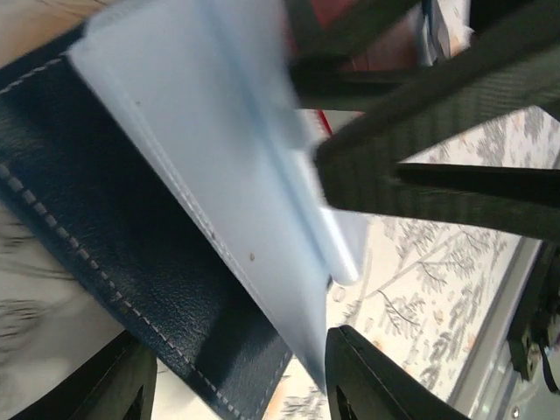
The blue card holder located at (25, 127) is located 7 cm from the end effector's fingertips.
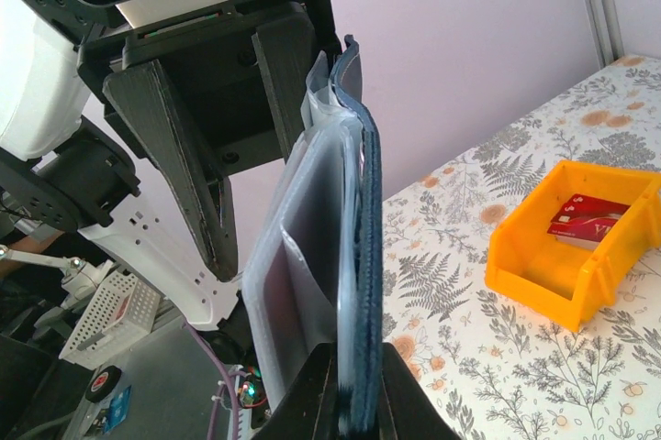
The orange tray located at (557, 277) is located 44 cm from the end effector's fingertips.
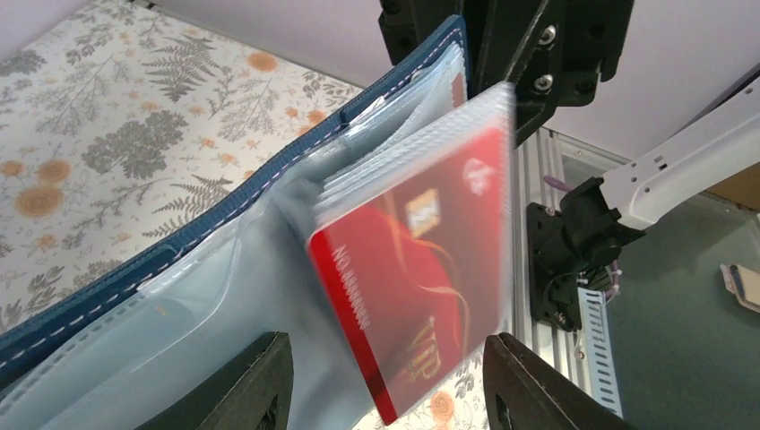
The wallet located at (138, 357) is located 5 cm from the end effector's fingertips.
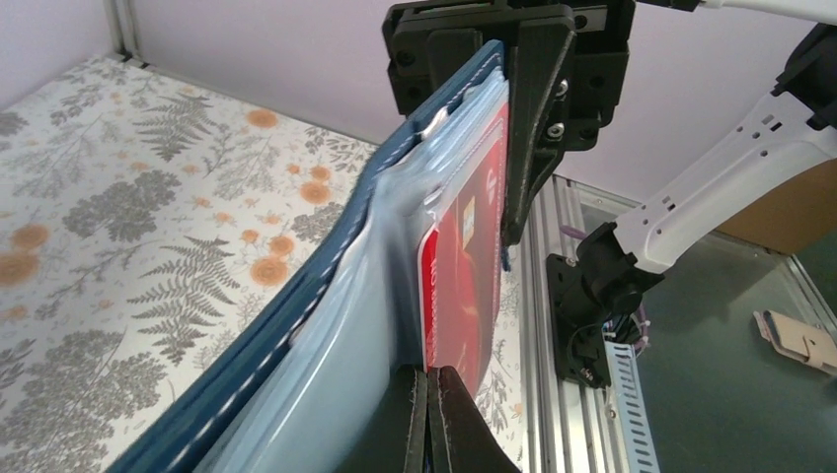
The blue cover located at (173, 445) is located 5 cm from the end effector's fingertips.
